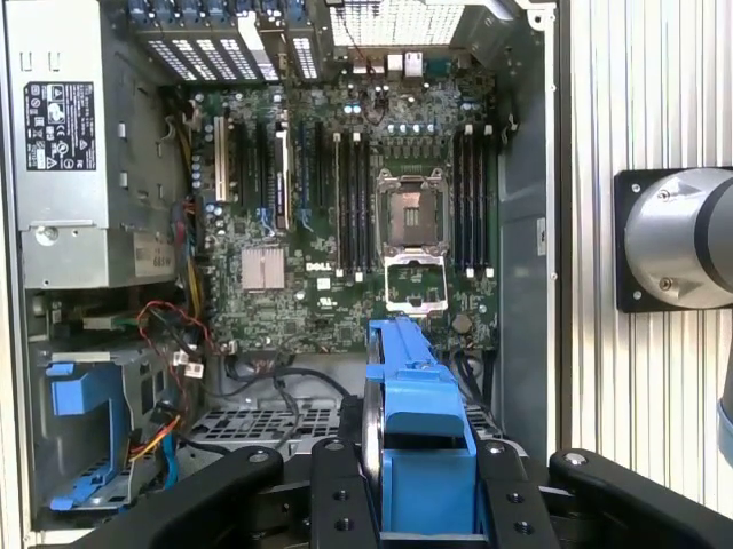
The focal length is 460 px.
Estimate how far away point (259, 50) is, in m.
0.410
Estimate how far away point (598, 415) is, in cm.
52.4
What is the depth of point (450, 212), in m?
0.490
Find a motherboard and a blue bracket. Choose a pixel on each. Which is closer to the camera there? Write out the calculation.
Motherboard: pixel (345, 191), depth ≈ 48.6 cm
Blue bracket: pixel (428, 480), depth ≈ 10.1 cm
Depths: 10.1 < 48.6
Answer: blue bracket
